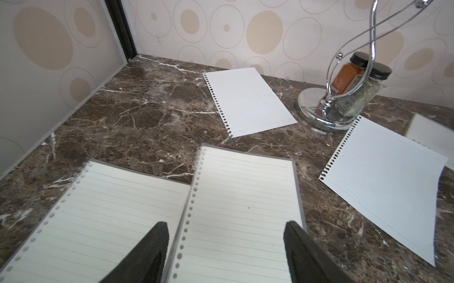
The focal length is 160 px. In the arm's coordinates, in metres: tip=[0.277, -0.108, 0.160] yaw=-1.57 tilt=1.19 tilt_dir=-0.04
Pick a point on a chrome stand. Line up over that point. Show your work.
Chrome stand: at (316, 101)
Where the gripper would land: (212, 261)
Error right in the image: about 0.248 m
Error up in the image: about 0.317 m
Image right, in the arm's axes = (cos(yaw), sin(yaw)) = (cos(-1.57), sin(-1.57)) = (0.001, -1.000)
Image up, in the arm's axes = (-sin(yaw), cos(yaw)) = (1.000, 0.001)
Move = error right * image right + error up * image up = 0.248 * (0.001, -1.000) + 0.317 * (1.000, 0.001) = (0.317, -0.248) m
Goal = tip + move = (0.277, -0.108) + (0.317, -0.248) = (0.594, -0.356) m
Length of the move = sqrt(0.317^2 + (-0.248)^2) = 0.402 m
Lined up before the move (within 0.02 m)? 0.402 >= 0.02, so no
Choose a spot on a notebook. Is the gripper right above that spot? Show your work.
Notebook: at (253, 111)
Where the gripper would land: (212, 261)
Error right in the image: about 0.086 m
Error up in the image: about 0.291 m
Image right, in the arm's axes = (cos(yaw), sin(yaw)) = (cos(-1.57), sin(-1.57)) = (0.001, -1.000)
Image up, in the arm's axes = (-sin(yaw), cos(yaw)) = (1.000, 0.001)
Move = error right * image right + error up * image up = 0.086 * (0.001, -1.000) + 0.291 * (1.000, 0.001) = (0.291, -0.086) m
Goal = tip + move = (0.277, -0.108) + (0.291, -0.086) = (0.568, -0.194) m
Length of the move = sqrt(0.291^2 + (-0.086)^2) = 0.303 m
Lined up (within 0.02 m)? 0.303 >= 0.02, so no
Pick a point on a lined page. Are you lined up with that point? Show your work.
Lined page: at (114, 203)
Where the gripper would land: (212, 261)
Error right in the image: about -0.153 m
Error up in the image: about 0.067 m
Image right, in the arm's axes = (cos(yaw), sin(yaw)) = (cos(-1.57), sin(-1.57)) = (0.001, -1.000)
Image up, in the arm's axes = (-sin(yaw), cos(yaw)) = (1.000, 0.001)
Move = error right * image right + error up * image up = -0.153 * (0.001, -1.000) + 0.067 * (1.000, 0.001) = (0.067, 0.153) m
Goal = tip + move = (0.277, -0.108) + (0.067, 0.153) = (0.344, 0.045) m
Length of the move = sqrt(0.067^2 + 0.153^2) = 0.167 m
Lined up (within 0.02 m)? 0.167 >= 0.02, so no
